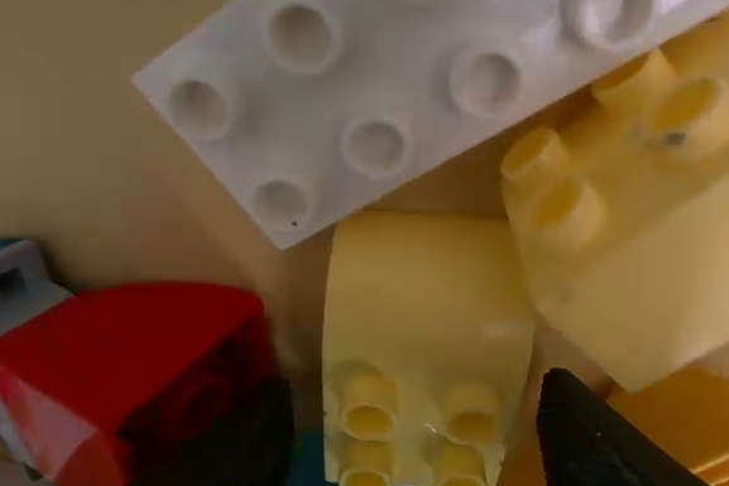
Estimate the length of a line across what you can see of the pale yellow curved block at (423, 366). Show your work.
Physical span ≈ 3.2 cm
Endpoints: (322, 362), (528, 371)
Span in pixels = √((528 − 322)² + (371 − 362)²) = 206 px
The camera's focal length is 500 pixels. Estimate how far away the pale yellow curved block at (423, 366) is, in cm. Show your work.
Distance = focal length × physical span ÷ span in pixels = 500 × 3.2 ÷ 206 = 7.8 cm
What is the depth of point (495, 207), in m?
0.085
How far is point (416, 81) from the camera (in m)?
0.066
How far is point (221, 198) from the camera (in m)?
0.086
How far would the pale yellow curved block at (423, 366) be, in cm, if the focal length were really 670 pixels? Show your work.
Distance = focal length × physical span ÷ span in pixels = 670 × 3.2 ÷ 206 = 10.4 cm
